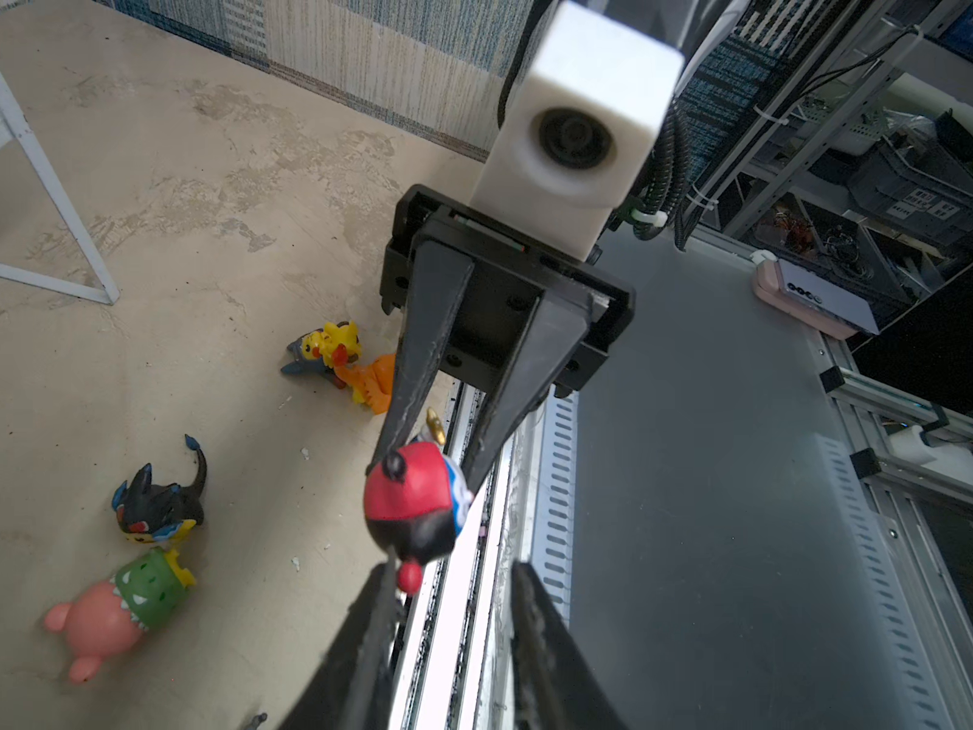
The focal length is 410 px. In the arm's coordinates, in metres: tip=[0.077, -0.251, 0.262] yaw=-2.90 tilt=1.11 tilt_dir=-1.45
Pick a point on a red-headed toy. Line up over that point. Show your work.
Red-headed toy: pixel (417, 497)
Spot straight below the gripper: (371, 647)
Gap right in the image ≈ -0.010 m (measured in the arm's xy plane; from this camera angle, the point appears right of the landing spot)
Gap up in the image ≈ 0.018 m
Image right, in the arm's axes = (cos(yaw), sin(yaw)) = (cos(-2.90), sin(-2.90)) = (-0.971, -0.239)
Image up, in the arm's axes = (-sin(yaw), cos(yaw)) = (0.239, -0.971)
Move = gap right × image right + gap up × image up = -0.010 × (-0.971, -0.239) + 0.018 × (0.239, -0.971) = (0.014, -0.015) m
New position = tip + move = (0.077, -0.251) + (0.014, -0.015) = (0.091, -0.266) m
Distance to move = √(0.014² + (-0.015)²) = 0.021 m
Lined up to begin with (within 0.02 m)? 0.021 ≥ 0.02, so no
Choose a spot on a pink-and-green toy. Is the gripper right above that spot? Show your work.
Pink-and-green toy: pixel (125, 606)
Spot straight below the gripper: (371, 647)
Gap right in the image ≈ -0.147 m
Gap up in the image ≈ 0.017 m
Image right, in the arm's axes = (cos(yaw), sin(yaw)) = (cos(-2.90), sin(-2.90)) = (-0.971, -0.239)
Image up, in the arm's axes = (-sin(yaw), cos(yaw)) = (0.239, -0.971)
Move = gap right × image right + gap up × image up = -0.147 × (-0.971, -0.239) + 0.017 × (0.239, -0.971) = (0.147, 0.019) m
New position = tip + move = (0.077, -0.251) + (0.147, 0.019) = (0.224, -0.232) m
Distance to move = √(0.147² + 0.019²) = 0.148 m
Lined up (within 0.02 m)? 0.148 ≥ 0.02, so no
